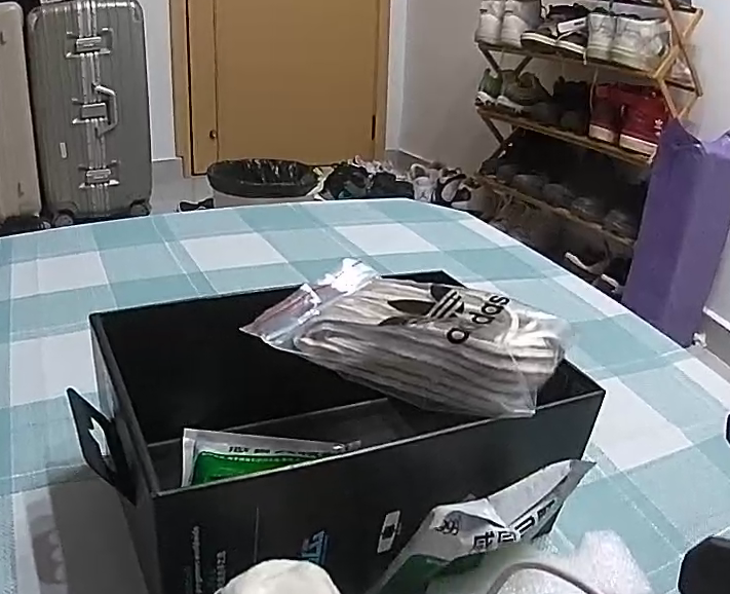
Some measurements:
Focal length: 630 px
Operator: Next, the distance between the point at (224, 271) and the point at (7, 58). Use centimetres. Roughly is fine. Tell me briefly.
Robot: Measured in 3D, the distance from the point at (224, 271) to the point at (7, 58) is 152 cm.
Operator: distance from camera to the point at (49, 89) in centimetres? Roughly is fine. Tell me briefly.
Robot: From the viewpoint of this photo, the point at (49, 89) is 162 cm away.
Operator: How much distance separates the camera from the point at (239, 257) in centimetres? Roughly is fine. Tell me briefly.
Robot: Measured from the camera, the point at (239, 257) is 51 cm away.
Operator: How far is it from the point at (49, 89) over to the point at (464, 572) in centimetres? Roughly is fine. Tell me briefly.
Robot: The Euclidean distance from the point at (49, 89) to the point at (464, 572) measures 183 cm.
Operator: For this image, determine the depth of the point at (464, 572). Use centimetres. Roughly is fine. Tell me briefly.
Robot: The point at (464, 572) has a depth from the camera of 20 cm.
